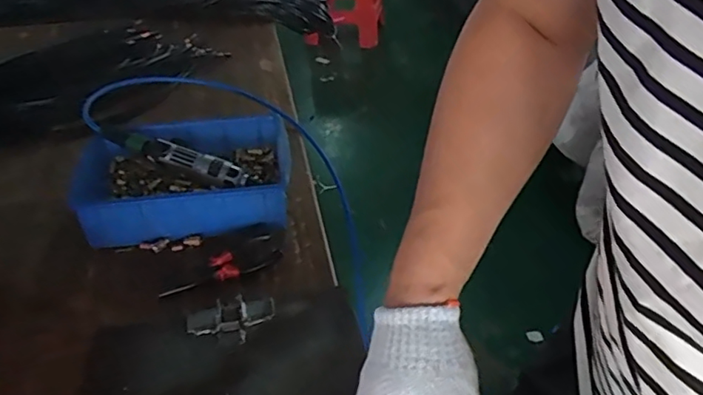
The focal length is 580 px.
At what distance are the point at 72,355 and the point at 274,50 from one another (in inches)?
34.33

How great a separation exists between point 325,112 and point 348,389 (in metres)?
2.097

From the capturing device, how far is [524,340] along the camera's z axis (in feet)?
5.266

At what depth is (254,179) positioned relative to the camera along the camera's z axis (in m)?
0.859

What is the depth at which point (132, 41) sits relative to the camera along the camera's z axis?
1.212 m

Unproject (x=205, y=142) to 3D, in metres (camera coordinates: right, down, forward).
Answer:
(-0.228, -0.086, 0.898)

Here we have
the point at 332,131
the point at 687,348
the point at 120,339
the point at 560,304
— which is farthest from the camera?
the point at 332,131

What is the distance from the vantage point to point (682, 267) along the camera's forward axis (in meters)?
0.224

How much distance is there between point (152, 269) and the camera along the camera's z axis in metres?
0.748

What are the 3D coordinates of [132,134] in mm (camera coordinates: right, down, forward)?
(-325, -93, 856)

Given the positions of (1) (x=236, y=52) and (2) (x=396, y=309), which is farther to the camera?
(1) (x=236, y=52)

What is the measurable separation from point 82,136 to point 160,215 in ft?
1.093

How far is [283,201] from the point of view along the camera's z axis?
79.5cm

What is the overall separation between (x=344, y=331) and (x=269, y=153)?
353 millimetres

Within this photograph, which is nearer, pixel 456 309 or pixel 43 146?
pixel 456 309

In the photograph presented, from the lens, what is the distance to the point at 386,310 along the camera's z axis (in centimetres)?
38.2

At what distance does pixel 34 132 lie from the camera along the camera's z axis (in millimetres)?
968

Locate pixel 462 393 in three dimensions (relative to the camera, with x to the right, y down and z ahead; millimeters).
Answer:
(67, 119, 350)

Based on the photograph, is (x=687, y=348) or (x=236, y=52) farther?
(x=236, y=52)

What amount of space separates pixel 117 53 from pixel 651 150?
1146 millimetres

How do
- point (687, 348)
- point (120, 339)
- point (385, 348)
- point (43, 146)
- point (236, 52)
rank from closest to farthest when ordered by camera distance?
point (687, 348) → point (385, 348) → point (120, 339) → point (43, 146) → point (236, 52)

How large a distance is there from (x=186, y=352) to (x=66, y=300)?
181 millimetres

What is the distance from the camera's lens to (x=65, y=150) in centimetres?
94.5
